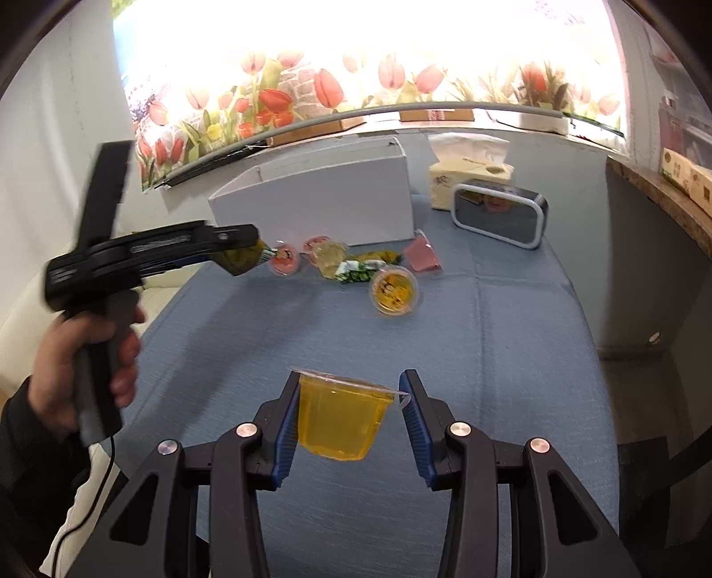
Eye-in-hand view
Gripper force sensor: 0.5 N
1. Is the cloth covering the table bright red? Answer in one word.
No
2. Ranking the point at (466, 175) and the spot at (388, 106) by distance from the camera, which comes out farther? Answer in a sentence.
Of the point at (466, 175) and the spot at (388, 106), the camera is farther from the spot at (388, 106).
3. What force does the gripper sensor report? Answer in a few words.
0.5 N
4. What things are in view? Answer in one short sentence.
A table holds a white box, a pack of tissues, small jelly cups, wrapped sweets and a dark-faced device, with grippers and a hand nearby.
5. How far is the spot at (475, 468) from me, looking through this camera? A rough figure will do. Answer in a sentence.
In this image, the depth of the spot at (475, 468) is roughly 2in.
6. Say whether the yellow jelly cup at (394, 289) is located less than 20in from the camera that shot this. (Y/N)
Y.
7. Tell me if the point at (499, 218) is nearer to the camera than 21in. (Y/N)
Y.
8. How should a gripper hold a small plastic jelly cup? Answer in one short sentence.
Grip it gently by its sides so the thin plastic isn't crushed.
